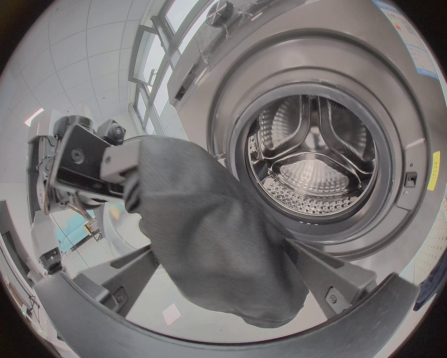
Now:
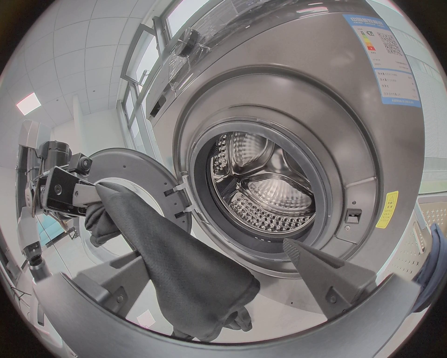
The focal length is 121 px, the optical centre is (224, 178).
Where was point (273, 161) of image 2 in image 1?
[307, 141]
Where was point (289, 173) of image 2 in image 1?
[325, 152]
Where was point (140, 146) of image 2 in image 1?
hidden
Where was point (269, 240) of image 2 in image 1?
[316, 223]
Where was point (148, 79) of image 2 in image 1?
[157, 77]
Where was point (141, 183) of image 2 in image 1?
hidden
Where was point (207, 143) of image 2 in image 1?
[253, 116]
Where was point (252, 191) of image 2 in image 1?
[284, 175]
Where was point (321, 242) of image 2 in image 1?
[380, 213]
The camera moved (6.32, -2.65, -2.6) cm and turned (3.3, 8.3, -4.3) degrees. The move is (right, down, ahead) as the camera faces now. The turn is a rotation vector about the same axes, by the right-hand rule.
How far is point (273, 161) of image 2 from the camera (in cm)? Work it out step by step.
Same point in image 1: (307, 141)
Lens distortion: too large to triangulate
Depth by eye: about 43.9 cm
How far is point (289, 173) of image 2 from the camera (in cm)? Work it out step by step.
Same point in image 1: (325, 152)
Lens distortion: too large to triangulate
Depth by eye: about 42.2 cm
